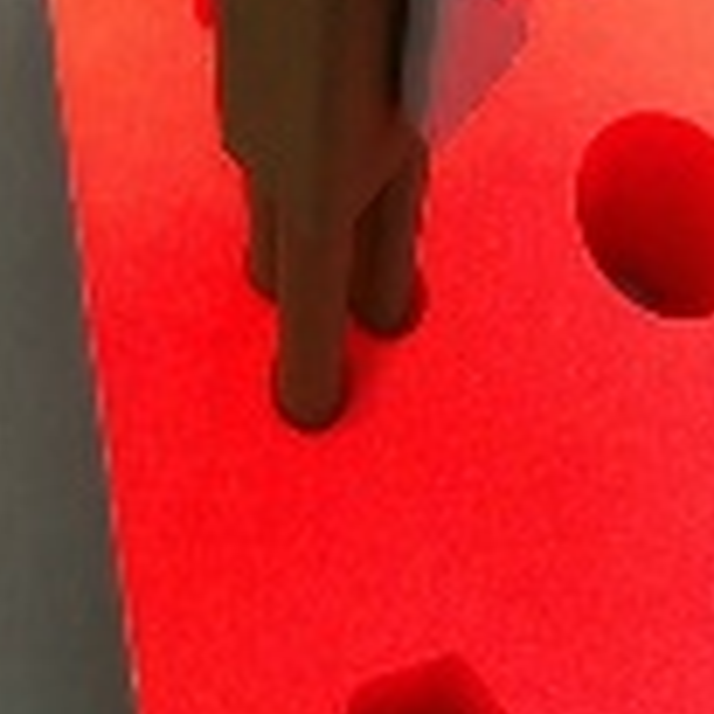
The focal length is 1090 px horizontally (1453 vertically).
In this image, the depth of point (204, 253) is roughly 20.7 centimeters.
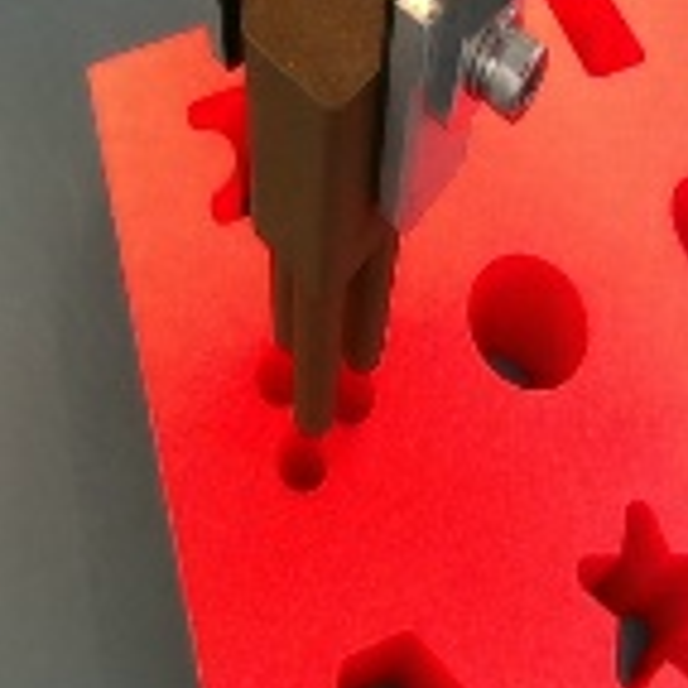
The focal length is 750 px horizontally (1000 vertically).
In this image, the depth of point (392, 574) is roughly 20.0 centimeters.
